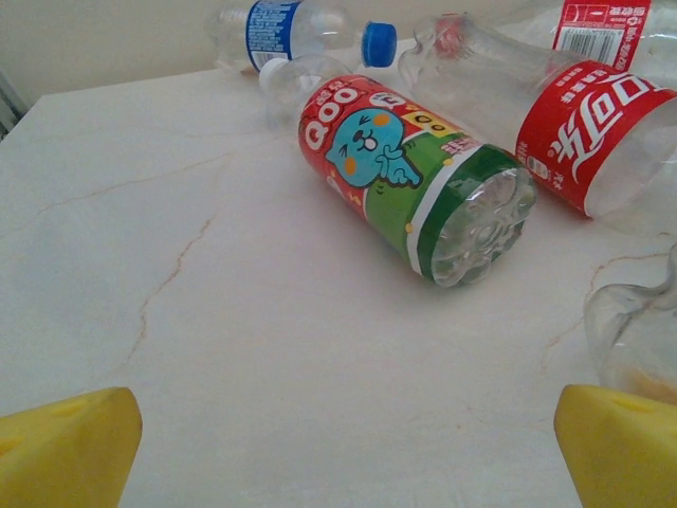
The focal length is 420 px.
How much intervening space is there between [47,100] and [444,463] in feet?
1.515

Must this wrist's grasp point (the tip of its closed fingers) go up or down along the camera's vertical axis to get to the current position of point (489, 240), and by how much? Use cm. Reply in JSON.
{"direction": "up", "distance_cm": 4.0}

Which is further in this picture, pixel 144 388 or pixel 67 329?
pixel 67 329

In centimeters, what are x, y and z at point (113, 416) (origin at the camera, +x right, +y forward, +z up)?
(-4.7, 8.5, -3.4)

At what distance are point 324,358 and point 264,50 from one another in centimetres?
25.5

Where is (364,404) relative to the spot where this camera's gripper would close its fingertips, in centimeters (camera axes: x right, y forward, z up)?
(0.8, 6.9, -2.4)

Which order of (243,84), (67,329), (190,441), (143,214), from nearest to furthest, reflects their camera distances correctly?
(190,441)
(67,329)
(143,214)
(243,84)

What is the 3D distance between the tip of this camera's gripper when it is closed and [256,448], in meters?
0.080

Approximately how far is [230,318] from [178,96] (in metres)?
0.253

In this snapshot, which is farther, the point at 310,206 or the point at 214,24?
the point at 214,24

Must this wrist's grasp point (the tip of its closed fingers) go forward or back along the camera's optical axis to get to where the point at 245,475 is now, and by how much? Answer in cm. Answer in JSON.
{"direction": "forward", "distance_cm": 5.6}

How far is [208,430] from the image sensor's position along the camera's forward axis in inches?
6.39

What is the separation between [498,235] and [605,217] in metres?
0.071

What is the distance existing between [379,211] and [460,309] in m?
0.057

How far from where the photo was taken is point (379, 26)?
0.302m

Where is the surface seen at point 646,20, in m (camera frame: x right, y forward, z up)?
(0.178, 0.238, 0.134)

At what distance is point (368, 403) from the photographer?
0.532ft

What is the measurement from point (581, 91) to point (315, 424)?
0.185 m

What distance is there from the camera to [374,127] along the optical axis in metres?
0.188

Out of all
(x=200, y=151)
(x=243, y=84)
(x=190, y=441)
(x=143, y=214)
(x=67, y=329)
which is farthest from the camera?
(x=243, y=84)

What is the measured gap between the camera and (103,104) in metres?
0.374

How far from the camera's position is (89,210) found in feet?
0.879

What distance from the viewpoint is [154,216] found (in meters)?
0.256

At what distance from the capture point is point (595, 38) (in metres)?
0.247

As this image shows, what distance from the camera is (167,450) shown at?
159 mm

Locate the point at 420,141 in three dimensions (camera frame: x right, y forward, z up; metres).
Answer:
(0.034, 0.171, 0.046)

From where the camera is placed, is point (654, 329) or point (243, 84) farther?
point (243, 84)
